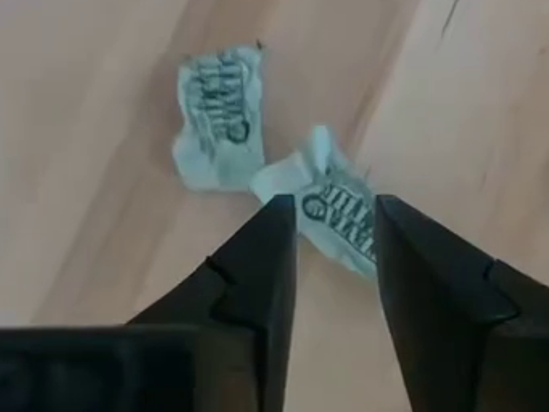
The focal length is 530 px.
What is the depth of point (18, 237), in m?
0.159
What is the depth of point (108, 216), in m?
0.160
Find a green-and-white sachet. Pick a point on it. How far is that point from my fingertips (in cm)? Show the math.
Where the fingertips would meet: pixel (348, 223), depth ~ 10.9 cm
Green-and-white sachet: pixel (316, 176), depth ~ 15.2 cm
Forward = object depth - fingertip depth = 15.2 - 10.9 = 4.3 cm
Right of the fingertips ~ -0.5 cm
Down from the fingertips ~ -0.6 cm
Total distance = sqrt(forward**2 + right**2 + down**2) = sqrt(4.3**2 + (-0.5)**2 + (-0.6)**2) = 4.4 cm
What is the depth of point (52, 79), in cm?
17.0
